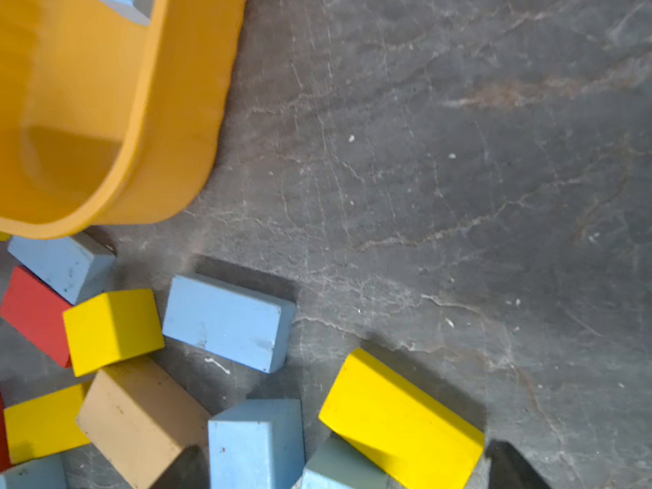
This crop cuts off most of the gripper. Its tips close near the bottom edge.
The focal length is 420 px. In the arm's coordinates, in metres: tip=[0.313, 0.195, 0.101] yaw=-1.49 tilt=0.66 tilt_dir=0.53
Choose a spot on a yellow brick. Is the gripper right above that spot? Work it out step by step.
Yellow brick: at (399, 430)
Where the gripper would land: (411, 383)
Offset right in the image: about -0.004 m
Offset up in the image: about -0.016 m
Image right, in the arm's axes = (cos(yaw), sin(yaw)) = (cos(-1.49), sin(-1.49)) = (0.081, -0.997)
Image up, in the arm's axes = (-sin(yaw), cos(yaw)) = (0.997, 0.081)
Move = offset right * image right + offset up * image up = -0.004 * (0.081, -0.997) + (-0.016) * (0.997, 0.081) = (-0.016, 0.003) m
Goal = tip + move = (0.313, 0.195) + (-0.016, 0.003) = (0.297, 0.198) m
Length of the move = sqrt((-0.016)^2 + 0.003^2) = 0.016 m
Lined up (within 0.02 m)? 0.016 < 0.02, so yes
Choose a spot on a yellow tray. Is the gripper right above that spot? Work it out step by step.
Yellow tray: at (181, 75)
Where the gripper would land: (411, 383)
Offset right in the image: about -0.086 m
Offset up in the image: about 0.114 m
Image right, in the arm's axes = (cos(yaw), sin(yaw)) = (cos(-1.49), sin(-1.49)) = (0.081, -0.997)
Image up, in the arm's axes = (-sin(yaw), cos(yaw)) = (0.997, 0.081)
Move = offset right * image right + offset up * image up = -0.086 * (0.081, -0.997) + 0.114 * (0.997, 0.081) = (0.107, 0.095) m
Goal = tip + move = (0.313, 0.195) + (0.107, 0.095) = (0.420, 0.290) m
Length of the move = sqrt(0.107^2 + 0.095^2) = 0.143 m
Lined up (within 0.02 m)? 0.143 >= 0.02, so no
